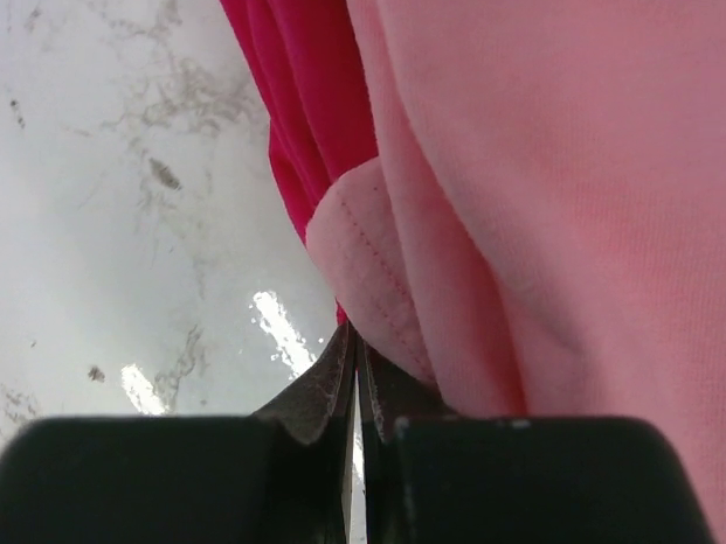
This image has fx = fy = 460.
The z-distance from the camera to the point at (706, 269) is 9.4 cm.
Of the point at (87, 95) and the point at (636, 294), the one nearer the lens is the point at (636, 294).
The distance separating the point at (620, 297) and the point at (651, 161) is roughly 3.0 cm.
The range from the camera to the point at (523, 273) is 9.0 cm.
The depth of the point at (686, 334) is 9.5 cm.
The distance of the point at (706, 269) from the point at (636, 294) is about 1.5 cm.
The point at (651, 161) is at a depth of 9.6 cm.
